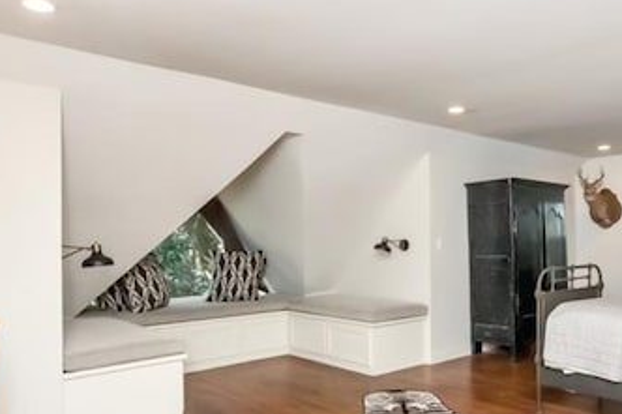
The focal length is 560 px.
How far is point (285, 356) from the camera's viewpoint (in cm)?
603

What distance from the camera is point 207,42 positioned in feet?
11.0

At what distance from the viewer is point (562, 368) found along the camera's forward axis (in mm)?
3586

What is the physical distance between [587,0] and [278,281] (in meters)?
4.90

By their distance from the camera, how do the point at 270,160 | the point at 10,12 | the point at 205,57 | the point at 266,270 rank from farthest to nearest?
1. the point at 266,270
2. the point at 270,160
3. the point at 205,57
4. the point at 10,12

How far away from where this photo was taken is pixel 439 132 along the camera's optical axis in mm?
5693

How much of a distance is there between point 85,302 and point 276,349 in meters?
1.99

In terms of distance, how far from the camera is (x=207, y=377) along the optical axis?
522cm

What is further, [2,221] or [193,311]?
[193,311]

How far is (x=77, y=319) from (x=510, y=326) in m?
4.05

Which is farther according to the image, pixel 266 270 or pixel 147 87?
pixel 266 270

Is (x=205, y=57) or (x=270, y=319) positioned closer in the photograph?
(x=205, y=57)

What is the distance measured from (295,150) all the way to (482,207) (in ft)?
7.05

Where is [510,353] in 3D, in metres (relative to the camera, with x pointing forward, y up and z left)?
(5.69, -1.58, -2.15)

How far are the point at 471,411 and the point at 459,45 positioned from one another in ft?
8.29

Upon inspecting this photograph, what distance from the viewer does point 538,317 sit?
3.85 m

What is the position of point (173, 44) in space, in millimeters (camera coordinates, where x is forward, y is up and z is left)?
(3394, 931, 776)

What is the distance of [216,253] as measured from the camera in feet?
21.7

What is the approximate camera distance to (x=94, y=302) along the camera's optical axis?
18.8 ft

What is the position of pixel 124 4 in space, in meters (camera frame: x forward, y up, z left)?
(2.86, 0.96, 0.88)

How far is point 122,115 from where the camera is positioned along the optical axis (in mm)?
4018

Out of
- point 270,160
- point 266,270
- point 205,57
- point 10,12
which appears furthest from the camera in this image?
point 266,270

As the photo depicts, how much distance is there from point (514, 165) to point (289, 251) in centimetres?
288
